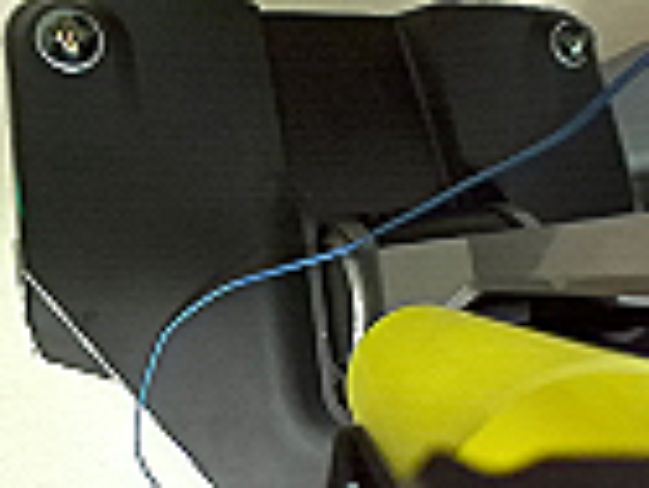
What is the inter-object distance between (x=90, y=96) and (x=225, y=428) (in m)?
0.295

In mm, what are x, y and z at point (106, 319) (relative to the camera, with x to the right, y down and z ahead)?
(-170, 59, 355)

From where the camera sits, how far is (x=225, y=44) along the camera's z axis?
0.428 metres

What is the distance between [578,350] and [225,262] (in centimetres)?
29.9

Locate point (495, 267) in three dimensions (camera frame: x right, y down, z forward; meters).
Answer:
(0.087, 0.012, 0.249)

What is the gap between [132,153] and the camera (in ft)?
1.262

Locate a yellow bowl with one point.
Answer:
[526, 391]

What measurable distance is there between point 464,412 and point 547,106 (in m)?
0.522

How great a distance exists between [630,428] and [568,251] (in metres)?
0.092

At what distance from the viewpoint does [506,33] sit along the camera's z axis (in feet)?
1.805

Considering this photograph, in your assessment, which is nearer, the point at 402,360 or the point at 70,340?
the point at 402,360

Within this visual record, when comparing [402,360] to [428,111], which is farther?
[428,111]

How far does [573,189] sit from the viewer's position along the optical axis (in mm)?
547

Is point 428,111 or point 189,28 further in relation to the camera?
point 428,111

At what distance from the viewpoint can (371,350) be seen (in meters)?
0.180

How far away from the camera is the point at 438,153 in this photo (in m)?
0.518

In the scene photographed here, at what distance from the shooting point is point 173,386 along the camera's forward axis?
14.09 inches

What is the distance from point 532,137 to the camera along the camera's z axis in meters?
0.537
